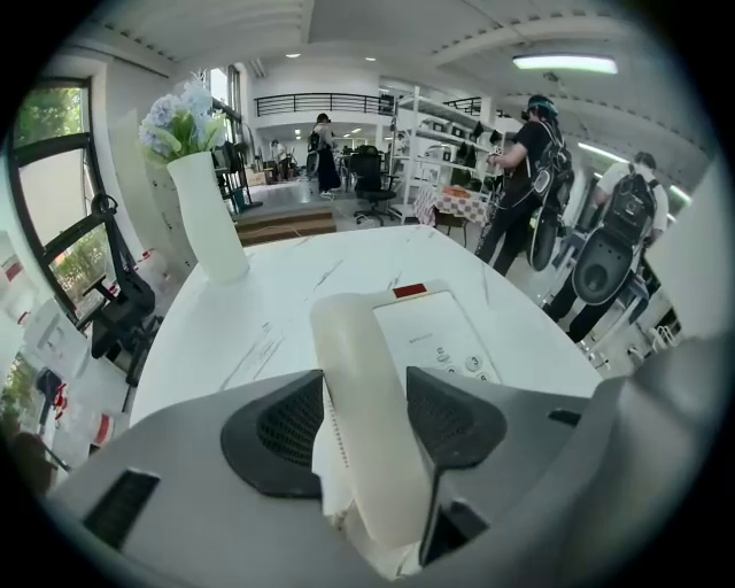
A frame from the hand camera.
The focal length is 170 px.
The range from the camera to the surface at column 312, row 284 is 0.302 m.
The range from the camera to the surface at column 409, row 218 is 2.691 m.
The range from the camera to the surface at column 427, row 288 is 0.192 m.
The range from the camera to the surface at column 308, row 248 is 0.400 m.
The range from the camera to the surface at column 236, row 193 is 2.430 m.
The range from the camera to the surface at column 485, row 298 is 0.285 m.
